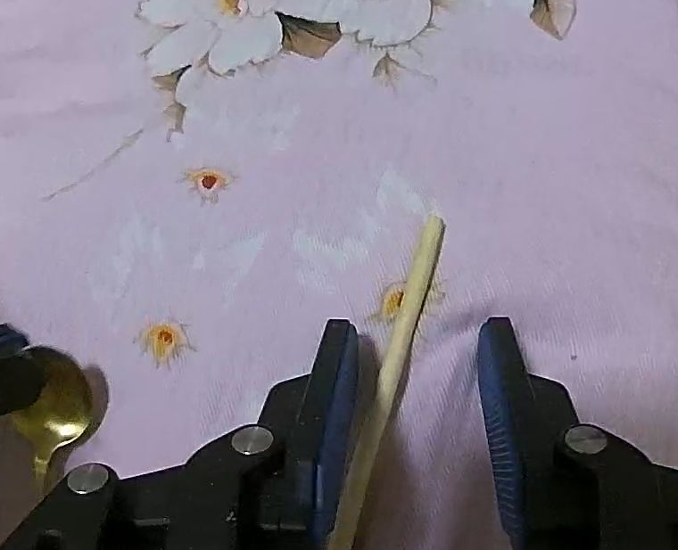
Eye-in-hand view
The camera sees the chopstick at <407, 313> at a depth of 13.4 cm.
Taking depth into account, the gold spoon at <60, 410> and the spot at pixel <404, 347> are 9.9 cm apart.
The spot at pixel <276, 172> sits 16.1 cm from the camera.
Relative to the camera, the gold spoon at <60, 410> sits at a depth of 14.0 cm.
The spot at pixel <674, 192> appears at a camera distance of 13.3 cm.
